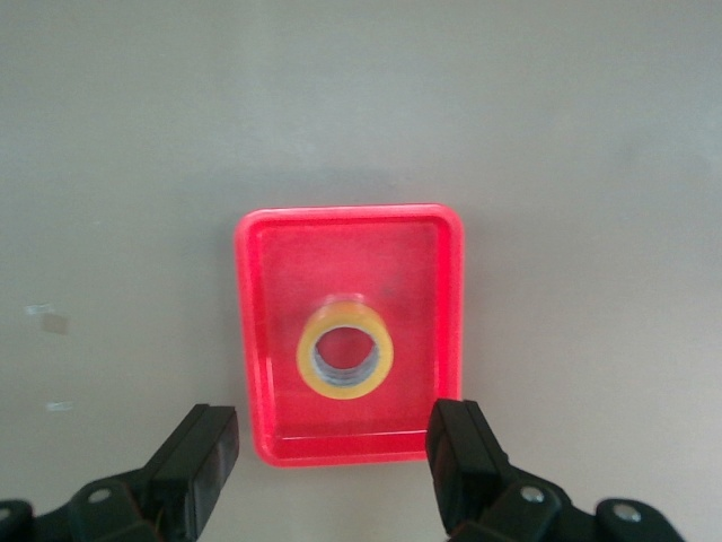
The estimated depth of the surface at 29,462 from the camera is 57.6 centimeters.
The range from the camera to the tape at 343,390 is 52.6 centimeters.
Along the camera's viewing axis, the surface at 564,478 is 62.1 centimeters out.
